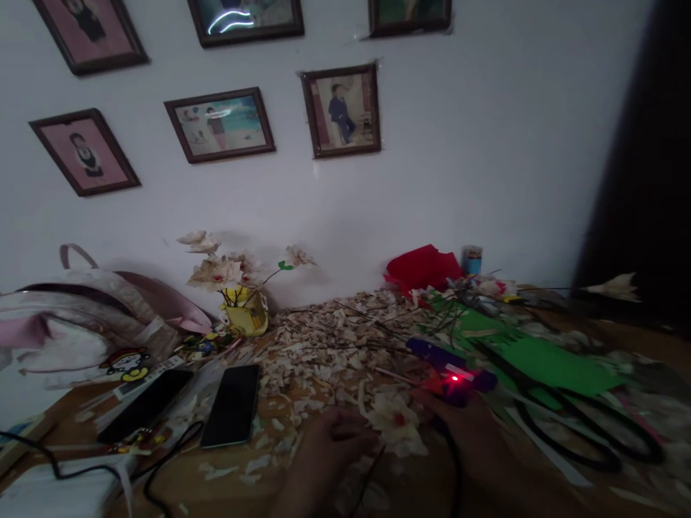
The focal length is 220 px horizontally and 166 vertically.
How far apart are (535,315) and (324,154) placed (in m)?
0.686

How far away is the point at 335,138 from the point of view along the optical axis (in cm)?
49.8

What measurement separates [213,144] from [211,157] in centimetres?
3.4

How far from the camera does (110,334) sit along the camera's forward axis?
0.360 metres

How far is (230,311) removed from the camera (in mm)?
526

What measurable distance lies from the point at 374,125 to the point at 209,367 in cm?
79.1

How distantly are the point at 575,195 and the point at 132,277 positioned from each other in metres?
1.237

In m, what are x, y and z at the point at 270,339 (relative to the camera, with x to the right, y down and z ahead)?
(-0.189, 0.268, 0.542)

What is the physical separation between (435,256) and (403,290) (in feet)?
0.643

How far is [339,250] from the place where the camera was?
63.3 centimetres

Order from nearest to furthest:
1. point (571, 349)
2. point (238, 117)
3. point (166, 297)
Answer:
point (238, 117)
point (571, 349)
point (166, 297)

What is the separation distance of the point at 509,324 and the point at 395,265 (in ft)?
0.956

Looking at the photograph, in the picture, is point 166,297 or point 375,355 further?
point 166,297

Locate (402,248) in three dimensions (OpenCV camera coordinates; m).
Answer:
(0.153, -0.040, 0.663)

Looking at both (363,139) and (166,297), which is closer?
(363,139)

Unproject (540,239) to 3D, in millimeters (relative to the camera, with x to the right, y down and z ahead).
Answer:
(530, -73, 728)

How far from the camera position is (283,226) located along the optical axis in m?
0.590

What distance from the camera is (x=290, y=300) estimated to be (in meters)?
0.661

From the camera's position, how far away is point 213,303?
0.636 m

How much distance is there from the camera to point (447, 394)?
297 mm

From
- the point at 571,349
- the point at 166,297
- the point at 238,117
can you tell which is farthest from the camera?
the point at 166,297

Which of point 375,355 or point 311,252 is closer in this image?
point 375,355

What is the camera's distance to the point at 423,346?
335mm
